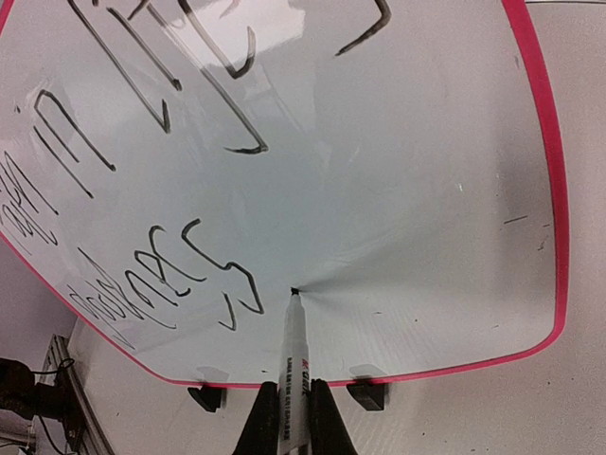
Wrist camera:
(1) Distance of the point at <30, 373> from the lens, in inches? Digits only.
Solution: 15
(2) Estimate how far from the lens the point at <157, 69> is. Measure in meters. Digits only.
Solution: 0.09
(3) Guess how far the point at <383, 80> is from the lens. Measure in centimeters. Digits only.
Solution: 8
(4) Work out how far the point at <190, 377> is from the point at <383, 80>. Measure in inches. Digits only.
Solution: 11
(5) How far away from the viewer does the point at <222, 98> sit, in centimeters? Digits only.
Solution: 9
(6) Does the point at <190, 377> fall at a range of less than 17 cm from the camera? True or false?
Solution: False
